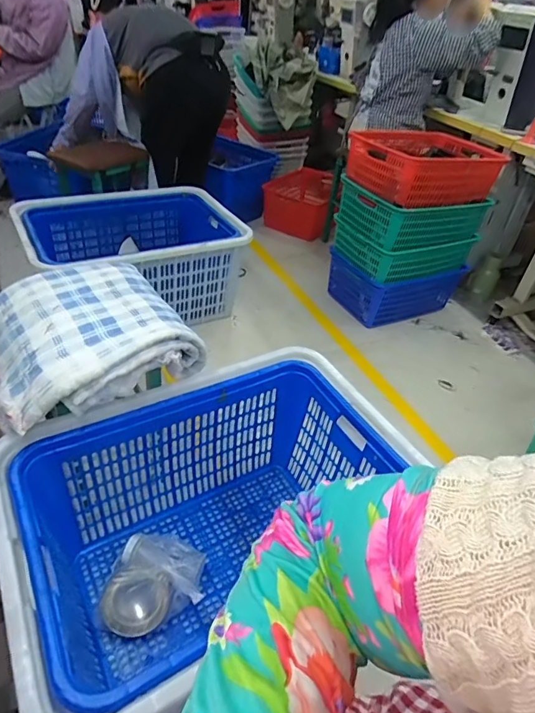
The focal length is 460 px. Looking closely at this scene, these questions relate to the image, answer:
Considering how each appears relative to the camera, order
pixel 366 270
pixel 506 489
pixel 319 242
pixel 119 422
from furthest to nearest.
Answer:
pixel 319 242 > pixel 366 270 > pixel 119 422 > pixel 506 489

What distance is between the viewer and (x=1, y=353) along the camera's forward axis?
3.242 feet

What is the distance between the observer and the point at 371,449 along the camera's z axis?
42.05 inches

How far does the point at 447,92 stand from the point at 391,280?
48.27 inches

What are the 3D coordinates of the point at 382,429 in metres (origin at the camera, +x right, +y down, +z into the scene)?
(0.268, 0.170, 1.067)

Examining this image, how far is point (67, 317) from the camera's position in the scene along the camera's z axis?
102.9cm

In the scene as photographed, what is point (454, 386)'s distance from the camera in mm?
1820

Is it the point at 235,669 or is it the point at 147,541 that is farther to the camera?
the point at 147,541

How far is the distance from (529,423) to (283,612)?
1770 mm

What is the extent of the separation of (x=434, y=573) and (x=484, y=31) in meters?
2.262

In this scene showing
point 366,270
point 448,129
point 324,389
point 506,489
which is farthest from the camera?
point 448,129

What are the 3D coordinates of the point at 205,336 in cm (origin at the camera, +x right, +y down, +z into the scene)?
(-26.4, -8.6, 195.1)

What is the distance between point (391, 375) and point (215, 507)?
0.894 metres

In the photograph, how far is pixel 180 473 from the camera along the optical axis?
1.234 m

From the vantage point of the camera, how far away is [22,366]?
931 mm

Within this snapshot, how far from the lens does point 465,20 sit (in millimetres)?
1936

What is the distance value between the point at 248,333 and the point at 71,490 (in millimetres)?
1127

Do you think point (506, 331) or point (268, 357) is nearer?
point (268, 357)

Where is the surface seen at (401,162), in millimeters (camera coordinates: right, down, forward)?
(482, -703, 1628)

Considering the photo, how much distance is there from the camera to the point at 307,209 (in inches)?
103.18

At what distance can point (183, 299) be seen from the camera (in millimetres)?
1818

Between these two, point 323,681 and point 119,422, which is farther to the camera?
point 119,422

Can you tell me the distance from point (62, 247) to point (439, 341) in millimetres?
1699
